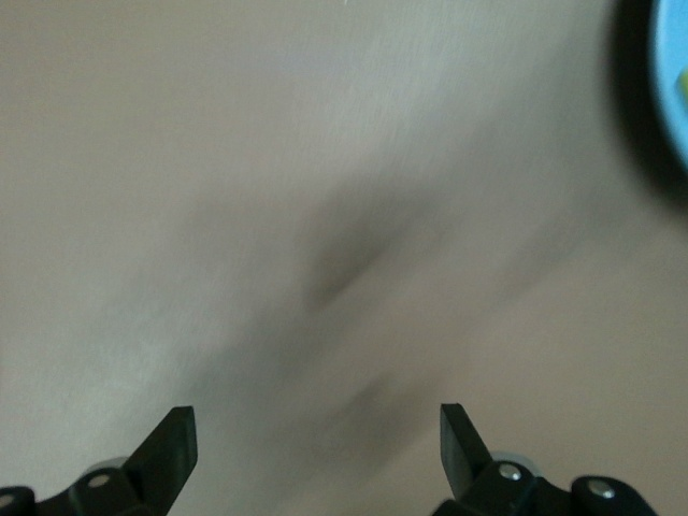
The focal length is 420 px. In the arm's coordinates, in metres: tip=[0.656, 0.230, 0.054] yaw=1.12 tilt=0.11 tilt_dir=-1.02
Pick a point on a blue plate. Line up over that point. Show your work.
Blue plate: at (660, 63)
Going straight down, the gripper lands at: (331, 349)
Gap right in the picture ~ 0.136 m
Gap up in the picture ~ 0.134 m
Picture right, in the arm's axes = (cos(yaw), sin(yaw)) = (cos(1.12), sin(1.12)) = (0.436, 0.900)
Picture up, in the arm's axes = (-sin(yaw), cos(yaw)) = (-0.900, 0.436)
Move = gap right * picture right + gap up * picture up = 0.136 * (0.436, 0.900) + 0.134 * (-0.900, 0.436) = (-0.061, 0.181) m
Target = tip + move = (0.656, 0.230) + (-0.061, 0.181) = (0.595, 0.411) m
Length of the move = sqrt((-0.061)**2 + 0.181**2) = 0.191 m
Already lined up (within 0.02 m)? 0.191 >= 0.02, so no
